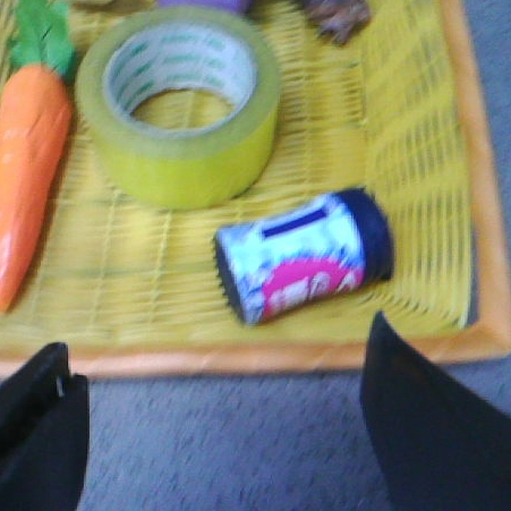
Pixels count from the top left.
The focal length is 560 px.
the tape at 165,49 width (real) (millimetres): 104
